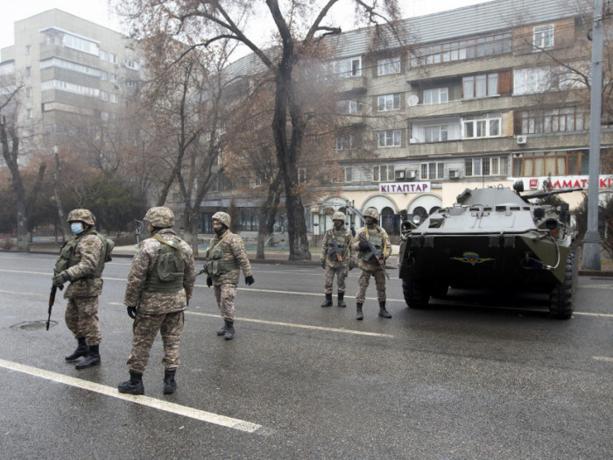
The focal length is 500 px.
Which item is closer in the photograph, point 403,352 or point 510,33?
point 403,352

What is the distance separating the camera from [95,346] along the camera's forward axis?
565 cm

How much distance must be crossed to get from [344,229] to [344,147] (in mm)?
16819

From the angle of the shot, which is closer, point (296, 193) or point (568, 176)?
point (296, 193)

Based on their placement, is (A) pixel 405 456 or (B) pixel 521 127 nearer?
(A) pixel 405 456

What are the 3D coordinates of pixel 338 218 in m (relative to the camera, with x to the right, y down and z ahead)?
(0.60, -0.21, 9.33)

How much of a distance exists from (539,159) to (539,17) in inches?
347

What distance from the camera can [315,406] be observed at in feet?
14.1

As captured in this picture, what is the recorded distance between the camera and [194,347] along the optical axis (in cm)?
637

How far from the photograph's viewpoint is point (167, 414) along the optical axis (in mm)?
4174

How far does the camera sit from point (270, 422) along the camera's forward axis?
3.97 meters

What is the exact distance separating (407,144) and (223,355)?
31223 millimetres

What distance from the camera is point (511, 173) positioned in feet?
104

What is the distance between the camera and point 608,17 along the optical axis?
1507cm

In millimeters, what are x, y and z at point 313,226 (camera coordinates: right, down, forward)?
(605, -278, 39533)

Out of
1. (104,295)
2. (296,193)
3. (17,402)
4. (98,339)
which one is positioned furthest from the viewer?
(296,193)

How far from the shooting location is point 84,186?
36272 millimetres

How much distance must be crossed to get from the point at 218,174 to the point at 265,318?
1929 centimetres

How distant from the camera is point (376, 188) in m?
36.4

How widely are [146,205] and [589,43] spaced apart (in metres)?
33.5

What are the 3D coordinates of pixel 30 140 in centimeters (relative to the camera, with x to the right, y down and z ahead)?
(-2424, -785, 4478)

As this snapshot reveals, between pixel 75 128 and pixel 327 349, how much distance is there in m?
42.6

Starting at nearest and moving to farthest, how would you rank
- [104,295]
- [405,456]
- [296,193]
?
[405,456] → [104,295] → [296,193]
